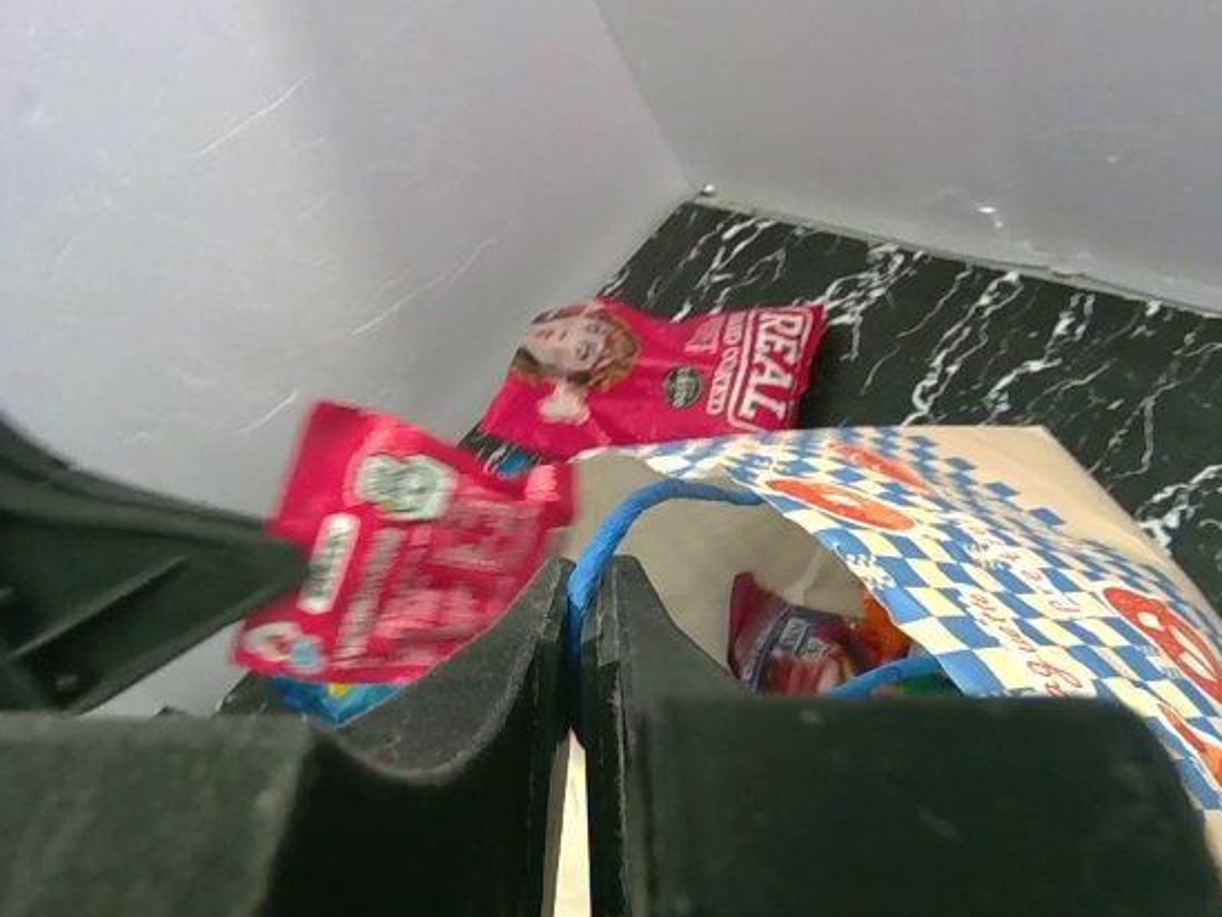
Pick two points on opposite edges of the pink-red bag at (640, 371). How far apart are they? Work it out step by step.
Real size ~ 25.2 cm
Opposite edges: (497, 393), (820, 344)
Size in pixels = sqrt((820 - 497)**2 + (393 - 344)**2) = 327 px
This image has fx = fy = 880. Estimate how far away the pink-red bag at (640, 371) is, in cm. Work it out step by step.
Depth = focal length * real size / size in pixels = 880 * 25.2 / 327 = 67.8 cm
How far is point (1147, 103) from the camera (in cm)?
52.2
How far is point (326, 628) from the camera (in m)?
0.267
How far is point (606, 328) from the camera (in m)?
0.685
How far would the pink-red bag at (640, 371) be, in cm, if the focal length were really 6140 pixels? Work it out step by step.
Depth = focal length * real size / size in pixels = 6140 * 25.2 / 327 = 473.2 cm
